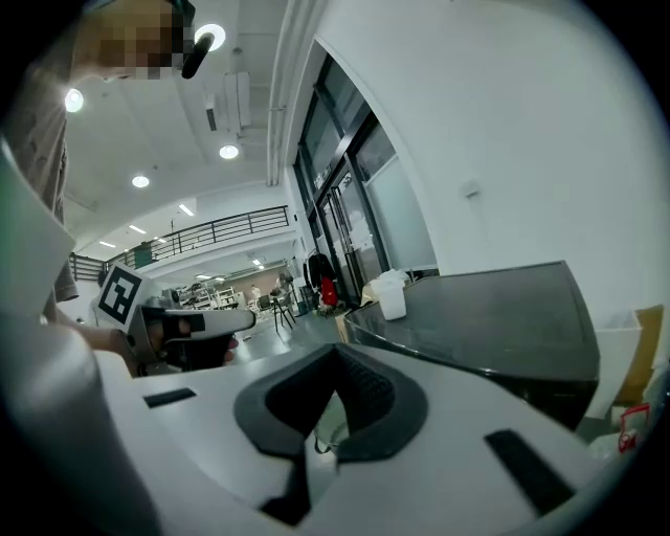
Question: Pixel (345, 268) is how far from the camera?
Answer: I'd estimate 307.8 centimeters.

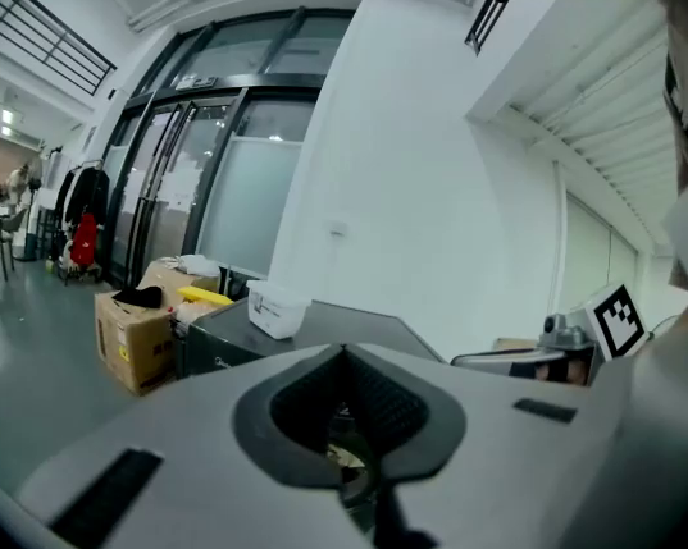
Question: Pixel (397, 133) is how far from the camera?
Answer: I'd estimate 110.5 centimeters.

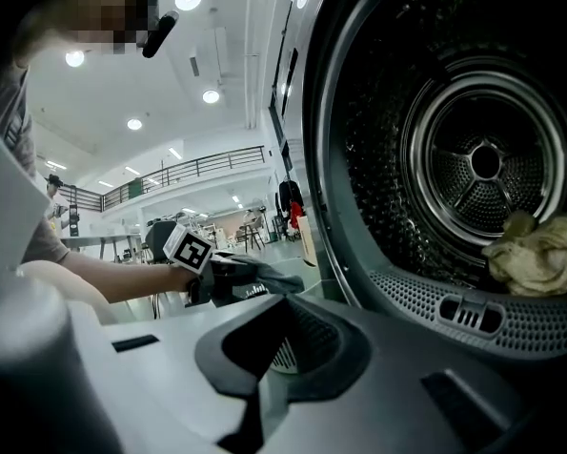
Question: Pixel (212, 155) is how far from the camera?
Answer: I'd estimate 467.3 centimeters.

